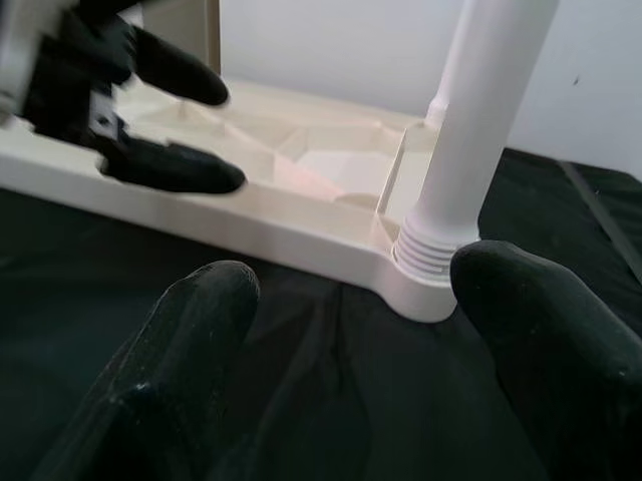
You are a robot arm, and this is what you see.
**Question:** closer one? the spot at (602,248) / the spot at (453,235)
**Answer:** spot at (453,235)

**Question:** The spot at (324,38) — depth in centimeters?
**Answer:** 54.4

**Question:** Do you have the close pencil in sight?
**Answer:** no

